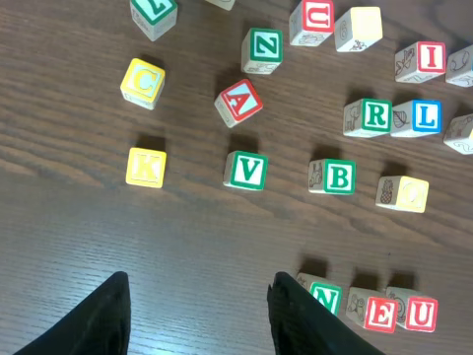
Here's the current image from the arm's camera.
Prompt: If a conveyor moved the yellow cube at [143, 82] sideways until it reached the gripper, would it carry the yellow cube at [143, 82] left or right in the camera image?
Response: right

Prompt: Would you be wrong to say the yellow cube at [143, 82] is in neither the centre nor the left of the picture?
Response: yes

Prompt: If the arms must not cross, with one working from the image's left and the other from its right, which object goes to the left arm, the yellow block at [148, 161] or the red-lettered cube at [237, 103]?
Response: the yellow block

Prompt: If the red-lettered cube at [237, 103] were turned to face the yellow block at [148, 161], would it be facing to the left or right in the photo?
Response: left

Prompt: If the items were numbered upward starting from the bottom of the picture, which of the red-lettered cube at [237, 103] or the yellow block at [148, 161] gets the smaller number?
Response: the yellow block

